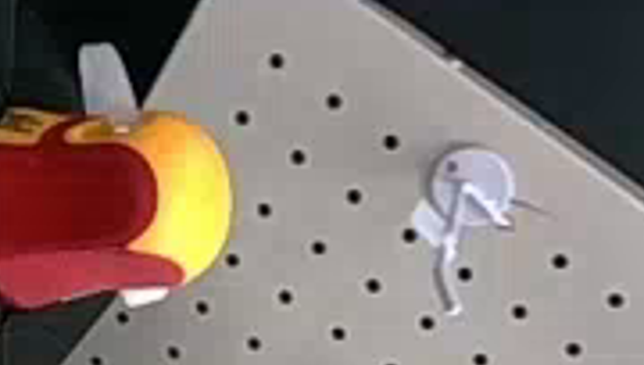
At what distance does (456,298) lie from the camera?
332mm

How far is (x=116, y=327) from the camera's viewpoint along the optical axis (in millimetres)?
382

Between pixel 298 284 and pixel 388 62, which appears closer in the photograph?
pixel 388 62

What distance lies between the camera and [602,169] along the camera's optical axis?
31.6cm

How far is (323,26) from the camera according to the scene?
1.051 feet

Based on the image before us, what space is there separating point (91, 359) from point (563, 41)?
268 millimetres

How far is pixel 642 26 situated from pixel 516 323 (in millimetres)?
138

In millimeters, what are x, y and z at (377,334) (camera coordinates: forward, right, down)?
(346, 26, 68)

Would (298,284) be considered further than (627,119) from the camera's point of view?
Yes

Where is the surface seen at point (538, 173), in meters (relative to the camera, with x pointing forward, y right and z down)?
(0.310, 0.089, -0.004)

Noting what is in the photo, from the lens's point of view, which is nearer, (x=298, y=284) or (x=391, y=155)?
(x=391, y=155)

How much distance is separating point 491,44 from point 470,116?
4.1cm

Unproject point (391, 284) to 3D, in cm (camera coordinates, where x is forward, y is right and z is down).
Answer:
(33.9, 3.1, 4.5)

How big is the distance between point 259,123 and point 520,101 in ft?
0.37

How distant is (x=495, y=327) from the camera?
33.1cm

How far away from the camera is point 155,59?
0.37m

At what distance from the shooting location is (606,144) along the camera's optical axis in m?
0.33

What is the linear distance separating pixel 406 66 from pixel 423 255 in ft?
0.27

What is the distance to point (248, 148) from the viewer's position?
0.34 metres

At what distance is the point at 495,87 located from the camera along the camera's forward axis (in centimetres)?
32.7

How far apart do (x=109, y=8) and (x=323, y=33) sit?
11.1 centimetres
